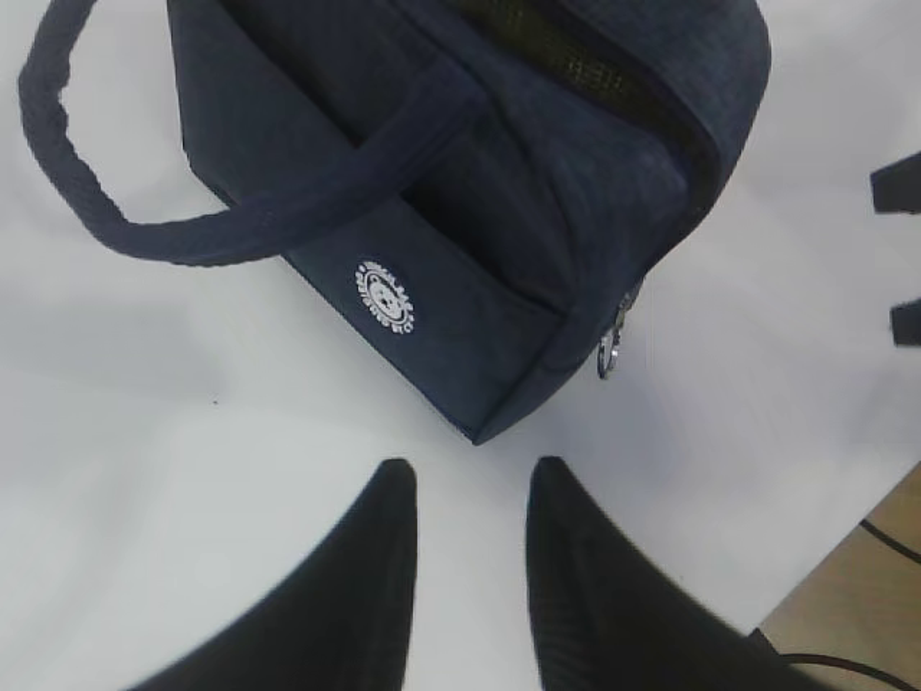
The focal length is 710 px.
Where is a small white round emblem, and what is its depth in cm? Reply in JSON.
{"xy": [384, 298], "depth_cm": 29.4}
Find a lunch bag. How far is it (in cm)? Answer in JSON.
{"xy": [475, 172], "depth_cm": 20.2}
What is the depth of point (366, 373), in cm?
34.7
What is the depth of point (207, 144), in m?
0.336
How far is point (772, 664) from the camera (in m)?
0.065
